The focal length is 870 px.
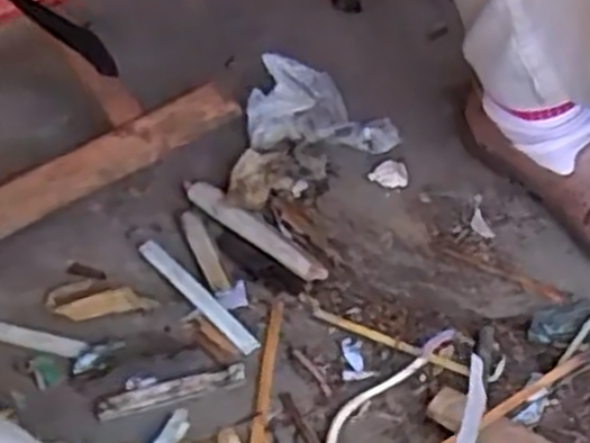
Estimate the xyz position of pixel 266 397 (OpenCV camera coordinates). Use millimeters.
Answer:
(-16, 113, 582)

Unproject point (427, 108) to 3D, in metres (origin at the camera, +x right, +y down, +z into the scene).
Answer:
(0.111, -0.094, 0.738)

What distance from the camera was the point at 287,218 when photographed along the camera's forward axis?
0.675 meters

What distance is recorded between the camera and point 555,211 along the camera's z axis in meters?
0.625

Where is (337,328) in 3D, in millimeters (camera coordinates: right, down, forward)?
(30, 73, 607)

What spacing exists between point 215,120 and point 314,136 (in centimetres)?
7.4

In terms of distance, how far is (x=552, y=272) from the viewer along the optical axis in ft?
2.039

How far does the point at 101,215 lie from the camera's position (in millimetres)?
716

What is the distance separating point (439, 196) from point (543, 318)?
139 mm

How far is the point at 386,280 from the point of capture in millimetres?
632

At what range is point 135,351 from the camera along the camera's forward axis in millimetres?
626

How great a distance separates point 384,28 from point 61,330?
376mm

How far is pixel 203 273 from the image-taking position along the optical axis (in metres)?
0.656

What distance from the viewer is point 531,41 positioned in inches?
20.55

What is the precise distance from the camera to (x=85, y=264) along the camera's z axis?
68.9 centimetres

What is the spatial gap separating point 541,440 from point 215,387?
0.703ft
